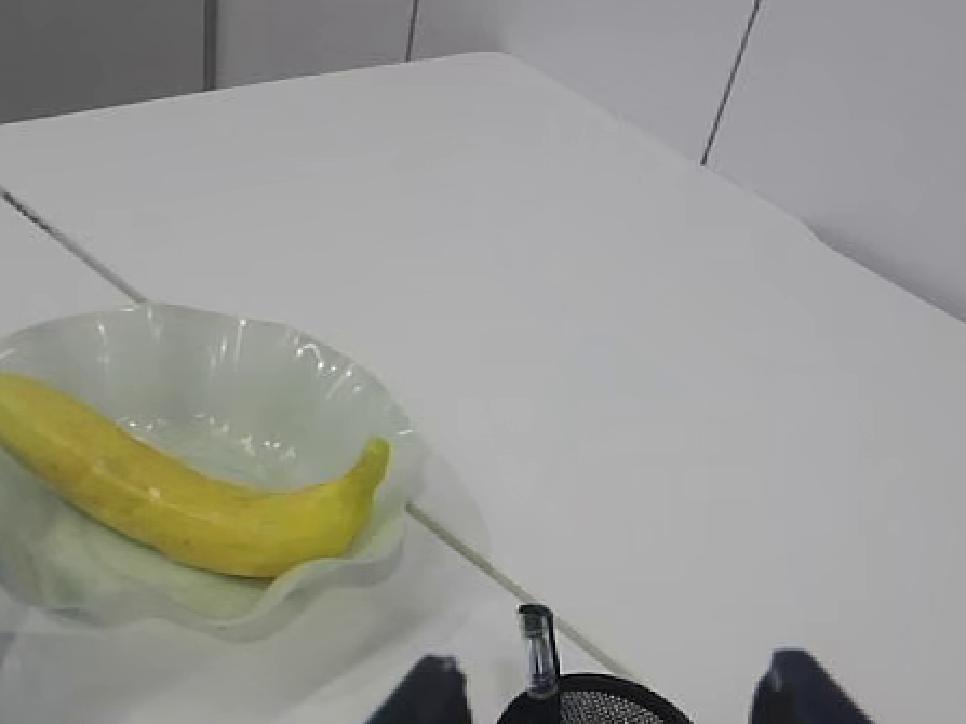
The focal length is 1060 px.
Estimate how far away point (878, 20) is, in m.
0.94
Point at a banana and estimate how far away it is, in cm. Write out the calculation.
Position in the image: (212, 524)
Edges: (14, 455), (365, 516)
Size in pixels = √((365 − 14)² + (516 − 455)²) = 356 px
True size ≈ 16.4 cm
Distance = focal length × true size ÷ size in pixels = 1060 × 16.4 ÷ 356 = 48.8 cm
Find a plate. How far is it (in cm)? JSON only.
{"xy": [247, 398], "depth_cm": 58.2}
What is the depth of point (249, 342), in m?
0.58
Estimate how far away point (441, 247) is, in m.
0.82
